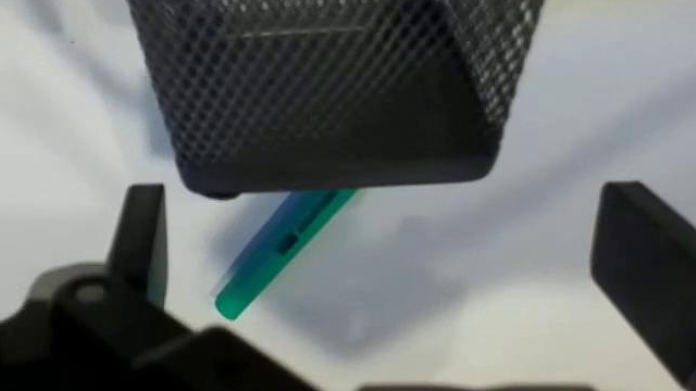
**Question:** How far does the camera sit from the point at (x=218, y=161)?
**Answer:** 6.4 inches

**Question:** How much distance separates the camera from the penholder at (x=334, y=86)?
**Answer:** 6.1 inches

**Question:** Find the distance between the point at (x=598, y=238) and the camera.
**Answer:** 6.7 inches

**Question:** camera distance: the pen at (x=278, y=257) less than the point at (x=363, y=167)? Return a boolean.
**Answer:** false

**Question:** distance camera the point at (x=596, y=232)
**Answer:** 6.7 inches

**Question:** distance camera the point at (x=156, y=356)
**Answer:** 3.7 inches

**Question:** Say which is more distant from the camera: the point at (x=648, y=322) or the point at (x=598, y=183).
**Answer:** the point at (x=598, y=183)

